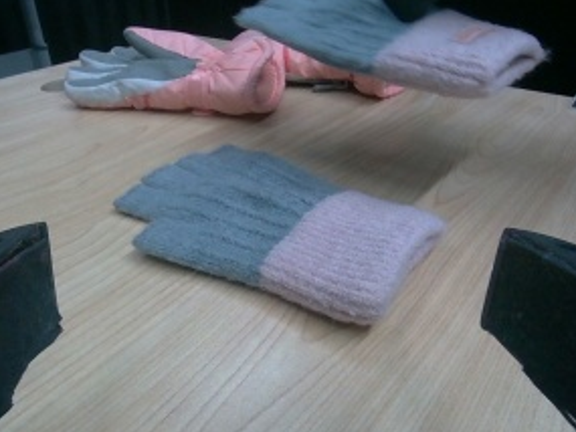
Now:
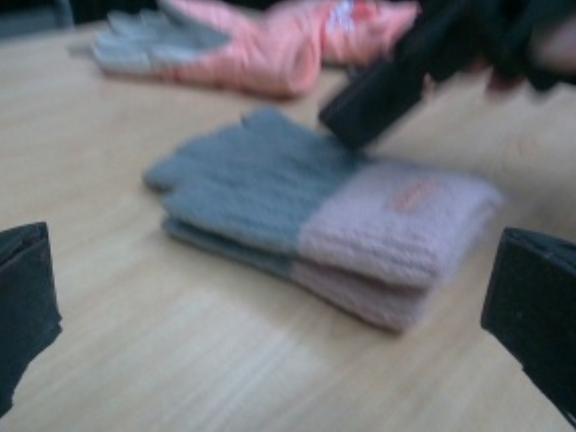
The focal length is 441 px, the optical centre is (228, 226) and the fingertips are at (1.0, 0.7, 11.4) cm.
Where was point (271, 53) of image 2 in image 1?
[236, 77]
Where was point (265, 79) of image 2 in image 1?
[233, 101]
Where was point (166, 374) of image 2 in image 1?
[142, 390]
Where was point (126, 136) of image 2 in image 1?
[99, 165]
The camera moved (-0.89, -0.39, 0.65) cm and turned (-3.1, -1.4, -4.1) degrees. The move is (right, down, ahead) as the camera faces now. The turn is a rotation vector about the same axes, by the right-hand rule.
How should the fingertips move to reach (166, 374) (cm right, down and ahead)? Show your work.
Same point in image 1: (142, 390)
Lens distortion: small
Without the rotation = (142, 390) rotated by (3.1, 1.4, 4.1) degrees = (144, 357)
Parallax in x = 144 - 166 = -22 px
Pixels from centre = 144 - 228 = -84 px
Depth = (focal length * move right - pixels from centre * move ahead) / parallax = (441 * (-0.89) - (-84) * 0.65) / (-22) = (-392.49 - (-54.6)) / (-22) = -337.89 / (-22) = 15.4 cm
Right of the camera = (x - centre x) * depth / focal length = (166 - 228) * 15.4 / 441 = -2.2 cm
Down from the camera = (y - centre y) * depth / focal length = (374 - 226) * 15.4 / 441 = 5.2 cm
From the fingertips = (right, down, depth) - fingertips = (-2.2, 5.2, 15.4) - (1.0, 0.7, 11.4) = (-3.2, 4.5, 4.0) cm
Is that point where the fingertips would close? no
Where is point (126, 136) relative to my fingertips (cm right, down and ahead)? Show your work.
Same point in image 1: (99, 165)
Lens distortion: small
Without the rotation = (99, 165) rotated by (3.1, 1.4, 4.1) degrees = (115, 132)
Parallax in x = 115 - 126 = -11 px
Pixels from centre = 115 - 228 = -113 px
Depth = (focal length * move right - pixels from centre * move ahead) / parallax = (441 * (-0.89) - (-113) * 0.65) / (-11) = (-392.49 - (-73.45)) / (-11) = -319.04 / (-11) = 29.0 cm
Right of the camera = (x - centre x) * depth / focal length = (126 - 228) * 29.0 / 441 = -6.7 cm
Down from the camera = (y - centre y) * depth / focal length = (136 - 226) * 29.0 / 441 = -5.9 cm
From the fingertips = (right, down, depth) - fingertips = (-6.7, -5.9, 29.0) - (1.0, 0.7, 11.4) = (-7.7, -6.6, 17.6) cm
Is that point where the fingertips would close? no
